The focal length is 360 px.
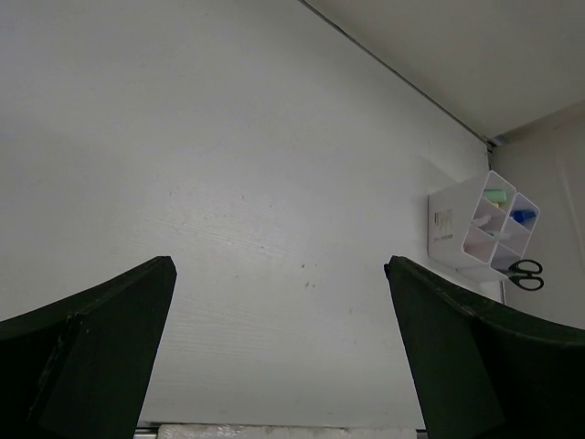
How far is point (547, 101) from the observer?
84.2 centimetres

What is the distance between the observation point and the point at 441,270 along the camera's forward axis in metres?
0.71

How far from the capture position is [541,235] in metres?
0.88

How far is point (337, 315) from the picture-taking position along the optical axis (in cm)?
53.4

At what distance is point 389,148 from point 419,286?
635 millimetres

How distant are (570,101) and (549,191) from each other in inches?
8.44

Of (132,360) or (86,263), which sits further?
(86,263)

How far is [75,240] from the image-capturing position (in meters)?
0.36

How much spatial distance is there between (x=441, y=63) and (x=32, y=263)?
2.696 feet

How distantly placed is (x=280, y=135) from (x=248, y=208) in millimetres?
138

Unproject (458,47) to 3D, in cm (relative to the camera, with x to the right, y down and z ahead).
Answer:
(33.9, -36.8, 73.5)

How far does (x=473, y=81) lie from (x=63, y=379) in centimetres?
94.1

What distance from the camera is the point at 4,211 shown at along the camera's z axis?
0.33m

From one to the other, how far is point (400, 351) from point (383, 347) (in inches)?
1.66

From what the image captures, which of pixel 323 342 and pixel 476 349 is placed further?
pixel 323 342

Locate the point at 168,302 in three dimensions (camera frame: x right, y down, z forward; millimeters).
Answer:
(-51, 31, 144)

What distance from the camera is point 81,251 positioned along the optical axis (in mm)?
360

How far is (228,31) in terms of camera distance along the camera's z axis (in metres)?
0.54

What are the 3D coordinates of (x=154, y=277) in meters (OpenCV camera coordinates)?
(-0.051, 0.019, 0.129)

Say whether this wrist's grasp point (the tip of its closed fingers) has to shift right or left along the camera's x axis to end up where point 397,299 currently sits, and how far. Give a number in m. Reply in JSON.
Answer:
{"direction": "right", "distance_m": 0.046}

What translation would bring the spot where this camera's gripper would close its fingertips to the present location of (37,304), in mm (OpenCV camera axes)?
(-234, 58, 180)

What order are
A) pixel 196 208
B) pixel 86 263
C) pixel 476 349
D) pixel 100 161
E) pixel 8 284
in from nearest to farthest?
pixel 476 349 < pixel 8 284 < pixel 86 263 < pixel 100 161 < pixel 196 208

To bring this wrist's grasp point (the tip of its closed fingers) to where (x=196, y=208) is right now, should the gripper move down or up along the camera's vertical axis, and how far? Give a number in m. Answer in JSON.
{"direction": "up", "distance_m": 0.036}

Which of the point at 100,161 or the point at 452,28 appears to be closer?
the point at 100,161

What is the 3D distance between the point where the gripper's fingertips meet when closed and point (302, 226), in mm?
385

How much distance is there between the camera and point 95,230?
1.223 ft

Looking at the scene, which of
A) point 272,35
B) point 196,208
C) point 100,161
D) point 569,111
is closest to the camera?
point 100,161
